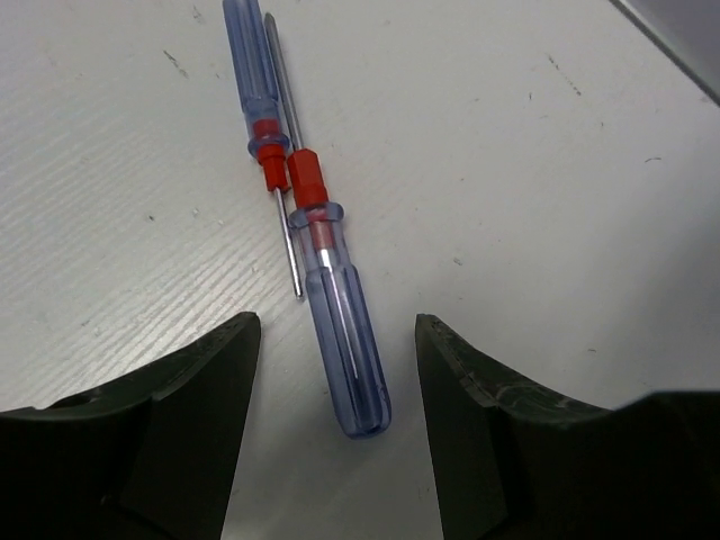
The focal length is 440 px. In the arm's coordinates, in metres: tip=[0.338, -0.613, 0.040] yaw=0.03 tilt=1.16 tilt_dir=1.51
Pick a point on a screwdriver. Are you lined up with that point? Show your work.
Screwdriver: at (349, 349)
Where the gripper would land, going straight down: (334, 325)
Gap right in the image ~ 0.006 m
Gap up in the image ~ -0.008 m
Image right, in the arm's axes = (cos(yaw), sin(yaw)) = (cos(0.03), sin(0.03)) = (1.000, 0.030)
Image up, in the arm's axes = (-sin(yaw), cos(yaw)) = (-0.030, 1.000)
Move = gap right * image right + gap up * image up = 0.006 * (1.000, 0.030) + (-0.008) * (-0.030, 1.000) = (0.006, -0.008) m
New position = tip + move = (0.338, -0.613) + (0.006, -0.008) = (0.344, -0.621) m
Distance to move = sqrt(0.006**2 + (-0.008)**2) = 0.010 m
Lined up (within 0.02 m)? 0.010 < 0.02, so yes
